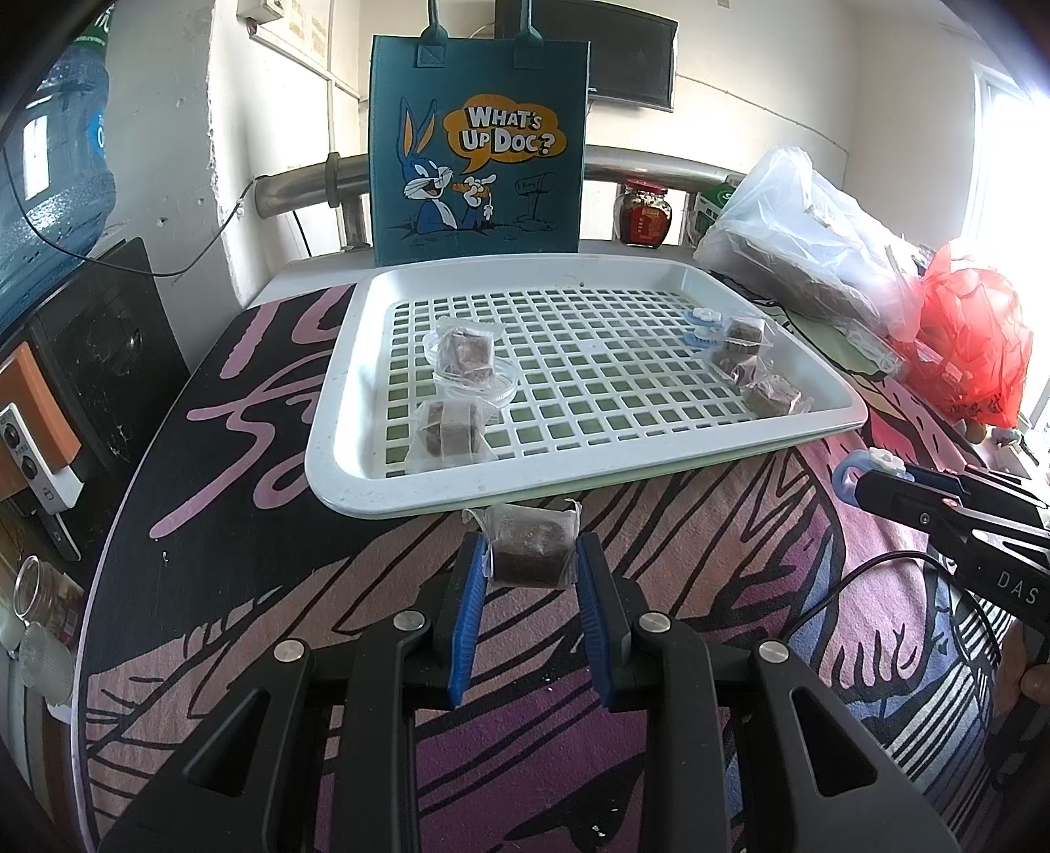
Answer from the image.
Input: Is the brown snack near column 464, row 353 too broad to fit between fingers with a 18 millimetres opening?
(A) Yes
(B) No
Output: A
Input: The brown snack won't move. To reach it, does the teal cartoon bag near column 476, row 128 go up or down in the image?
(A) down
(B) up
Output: A
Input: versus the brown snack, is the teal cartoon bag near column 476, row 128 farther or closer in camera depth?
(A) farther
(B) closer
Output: A
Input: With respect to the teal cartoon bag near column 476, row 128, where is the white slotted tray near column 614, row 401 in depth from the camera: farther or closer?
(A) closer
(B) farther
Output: A
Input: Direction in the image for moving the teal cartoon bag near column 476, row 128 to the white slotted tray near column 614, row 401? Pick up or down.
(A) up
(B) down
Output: B
